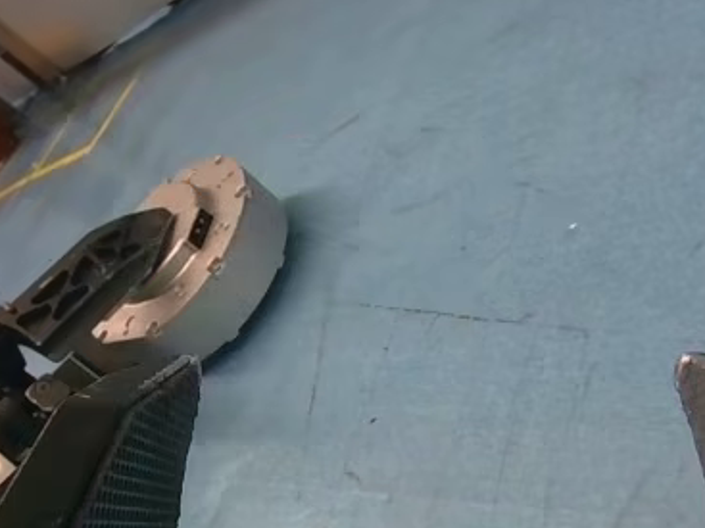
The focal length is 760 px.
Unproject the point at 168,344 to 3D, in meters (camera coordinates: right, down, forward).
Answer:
(-0.069, 0.031, 0.283)

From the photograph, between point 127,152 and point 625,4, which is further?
point 127,152

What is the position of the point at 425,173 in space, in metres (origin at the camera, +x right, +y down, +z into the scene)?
(0.027, -0.033, 0.280)

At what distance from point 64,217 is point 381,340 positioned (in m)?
0.416

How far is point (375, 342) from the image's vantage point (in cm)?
24.4

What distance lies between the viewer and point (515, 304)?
0.211 metres

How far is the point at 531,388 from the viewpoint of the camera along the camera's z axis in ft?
0.626

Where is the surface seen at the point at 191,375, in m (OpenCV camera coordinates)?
(-0.021, 0.015, 0.100)

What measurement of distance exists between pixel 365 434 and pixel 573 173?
0.099 metres

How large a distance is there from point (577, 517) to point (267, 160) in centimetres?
25.9

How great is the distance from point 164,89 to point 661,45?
1.429ft

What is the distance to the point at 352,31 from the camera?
0.402 metres

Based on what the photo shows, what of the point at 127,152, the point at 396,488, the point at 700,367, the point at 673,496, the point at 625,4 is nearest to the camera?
the point at 700,367

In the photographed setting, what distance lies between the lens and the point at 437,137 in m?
0.289

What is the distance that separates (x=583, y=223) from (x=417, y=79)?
0.136 metres

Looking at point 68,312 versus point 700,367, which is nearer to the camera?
point 700,367

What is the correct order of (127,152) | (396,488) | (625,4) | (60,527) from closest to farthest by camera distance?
1. (60,527)
2. (396,488)
3. (625,4)
4. (127,152)

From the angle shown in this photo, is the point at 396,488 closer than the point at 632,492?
No

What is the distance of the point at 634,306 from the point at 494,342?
4.0cm

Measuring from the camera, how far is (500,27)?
0.303m

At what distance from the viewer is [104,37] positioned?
33.49 inches

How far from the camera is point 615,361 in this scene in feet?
0.585

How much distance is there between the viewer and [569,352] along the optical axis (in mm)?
189
